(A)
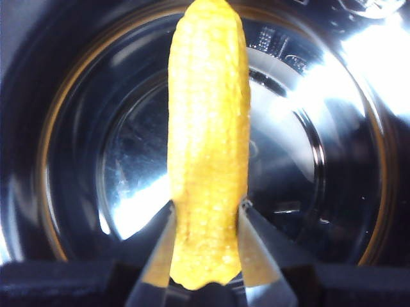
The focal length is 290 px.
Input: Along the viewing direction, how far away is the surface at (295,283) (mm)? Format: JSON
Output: {"answer_mm": 72}
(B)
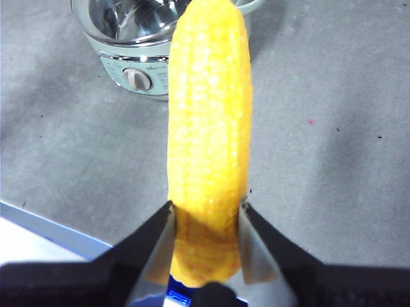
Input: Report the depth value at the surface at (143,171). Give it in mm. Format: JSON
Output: {"answer_mm": 430}
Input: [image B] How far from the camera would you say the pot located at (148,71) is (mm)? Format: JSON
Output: {"answer_mm": 374}
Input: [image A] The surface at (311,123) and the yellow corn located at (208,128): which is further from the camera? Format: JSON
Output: {"answer": "surface at (311,123)"}
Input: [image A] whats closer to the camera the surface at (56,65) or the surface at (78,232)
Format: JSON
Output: {"answer": "surface at (56,65)"}
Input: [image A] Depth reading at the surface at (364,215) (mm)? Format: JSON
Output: {"answer_mm": 164}
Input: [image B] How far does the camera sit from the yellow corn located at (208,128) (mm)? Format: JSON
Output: {"answer_mm": 116}
